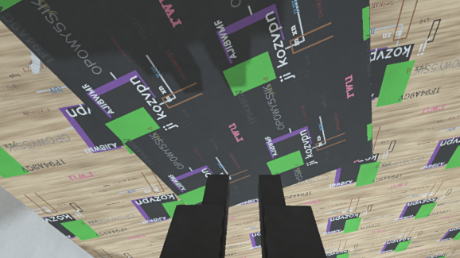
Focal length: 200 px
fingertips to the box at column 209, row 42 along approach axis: 56 mm
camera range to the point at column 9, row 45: 168 mm
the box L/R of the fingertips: Left
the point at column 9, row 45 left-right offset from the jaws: Left: 195 mm
